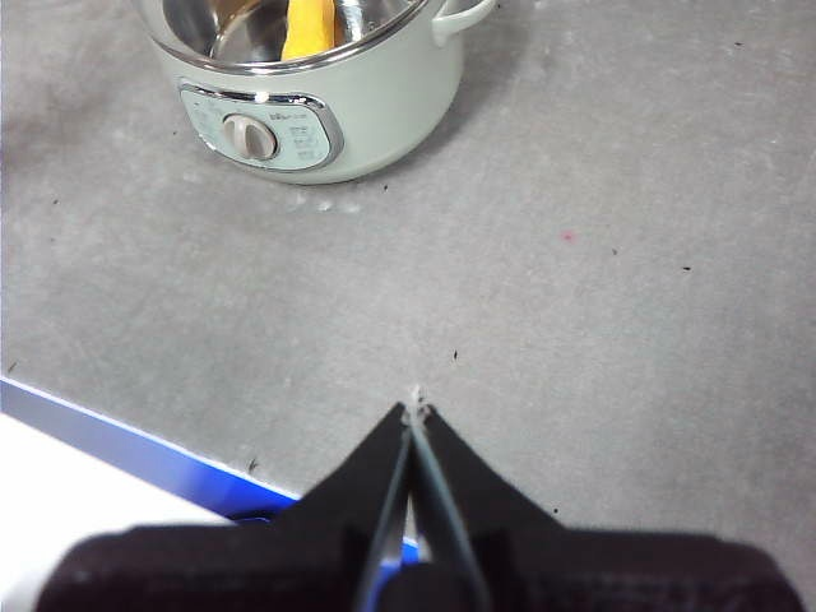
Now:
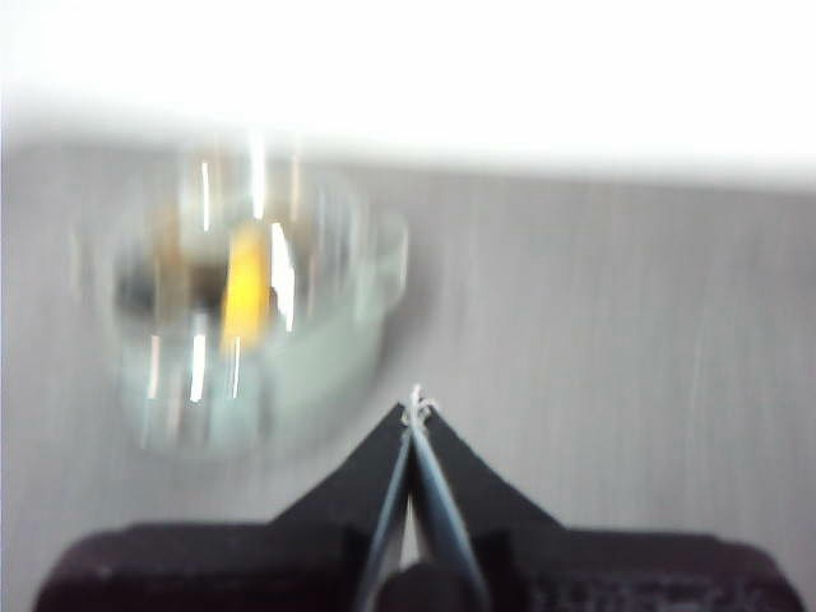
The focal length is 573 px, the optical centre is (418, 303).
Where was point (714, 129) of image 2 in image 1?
out of view
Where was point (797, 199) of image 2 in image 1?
out of view
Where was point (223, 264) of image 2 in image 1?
out of view
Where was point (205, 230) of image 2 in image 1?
out of view
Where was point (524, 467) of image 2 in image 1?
[602, 238]
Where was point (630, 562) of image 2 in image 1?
on the gripper
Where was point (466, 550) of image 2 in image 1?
on the gripper
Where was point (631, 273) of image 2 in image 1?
[764, 23]
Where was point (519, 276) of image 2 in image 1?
[626, 20]
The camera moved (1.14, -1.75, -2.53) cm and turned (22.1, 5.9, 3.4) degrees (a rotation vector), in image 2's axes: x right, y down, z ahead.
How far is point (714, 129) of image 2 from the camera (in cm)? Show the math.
Same point in image 1: out of view, so can't triangulate
Depth by eye ~ 74.8 cm
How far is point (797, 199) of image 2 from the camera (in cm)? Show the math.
Same point in image 1: out of view, so can't triangulate
Depth by eye ~ 72.0 cm
